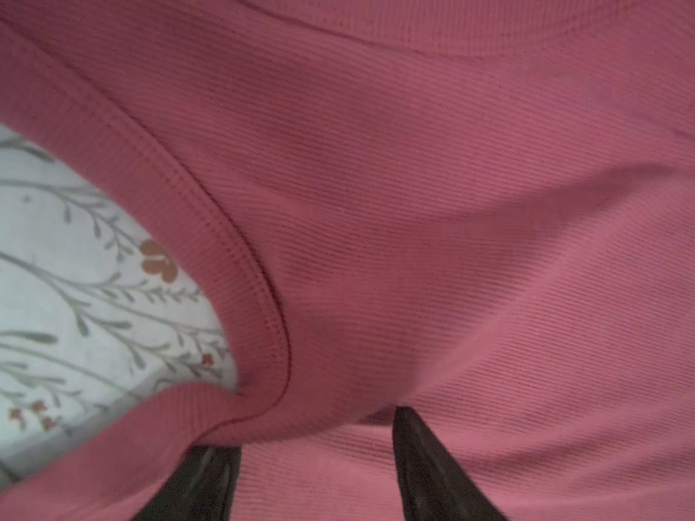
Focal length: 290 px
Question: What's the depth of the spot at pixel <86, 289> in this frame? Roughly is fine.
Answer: Looks like 3 in.

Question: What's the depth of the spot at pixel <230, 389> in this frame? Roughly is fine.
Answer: Looks like 4 in.

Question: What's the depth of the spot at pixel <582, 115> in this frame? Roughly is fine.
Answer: Looks like 4 in.

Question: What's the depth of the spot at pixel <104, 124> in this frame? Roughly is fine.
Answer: Looks like 3 in.

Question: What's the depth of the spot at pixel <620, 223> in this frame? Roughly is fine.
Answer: Looks like 4 in.

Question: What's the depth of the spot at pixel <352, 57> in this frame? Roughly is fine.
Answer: Looks like 3 in.

